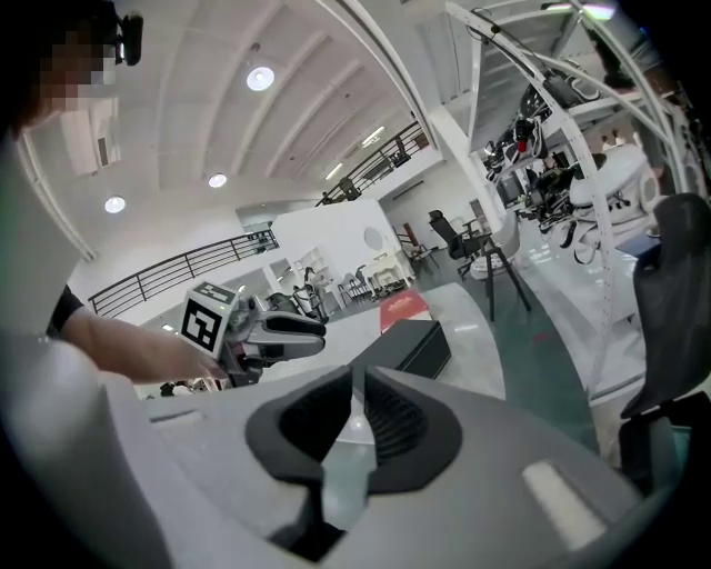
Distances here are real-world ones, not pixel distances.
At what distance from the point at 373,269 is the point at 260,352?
3898 mm

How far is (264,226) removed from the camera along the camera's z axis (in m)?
6.392

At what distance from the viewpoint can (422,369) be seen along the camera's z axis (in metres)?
0.284

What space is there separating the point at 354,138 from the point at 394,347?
932.2cm

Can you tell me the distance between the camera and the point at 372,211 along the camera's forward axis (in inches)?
151.16

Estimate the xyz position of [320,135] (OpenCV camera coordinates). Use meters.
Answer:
(-1.439, -6.151, 5.531)

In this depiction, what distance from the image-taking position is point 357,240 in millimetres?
4322

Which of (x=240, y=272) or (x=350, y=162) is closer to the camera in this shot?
(x=240, y=272)

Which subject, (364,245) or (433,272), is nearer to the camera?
(433,272)

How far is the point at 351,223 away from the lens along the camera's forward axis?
4221 mm

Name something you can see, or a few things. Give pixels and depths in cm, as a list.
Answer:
- box [412,348]: 28.9 cm

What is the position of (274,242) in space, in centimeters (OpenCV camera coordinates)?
(-317.7, -159.7, 616.3)

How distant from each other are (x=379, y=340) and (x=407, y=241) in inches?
210.53

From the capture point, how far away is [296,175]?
24.158 feet

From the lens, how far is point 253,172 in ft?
19.115

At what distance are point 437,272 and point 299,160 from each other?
299.91 inches

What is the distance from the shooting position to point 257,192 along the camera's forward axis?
5953mm
